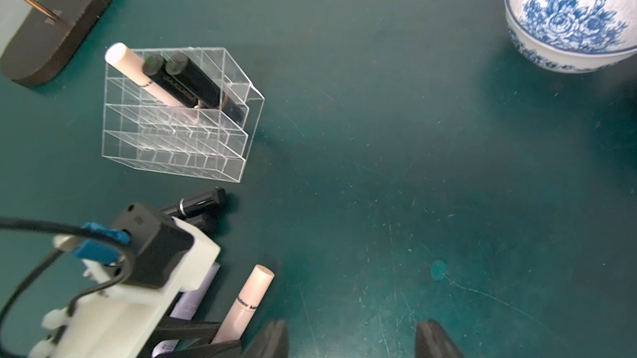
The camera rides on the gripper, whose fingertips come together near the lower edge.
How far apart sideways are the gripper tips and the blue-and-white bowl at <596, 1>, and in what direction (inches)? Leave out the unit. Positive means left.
-8.6
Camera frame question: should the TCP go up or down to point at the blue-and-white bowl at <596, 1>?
up
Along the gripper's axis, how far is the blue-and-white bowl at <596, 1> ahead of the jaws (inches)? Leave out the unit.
8.7
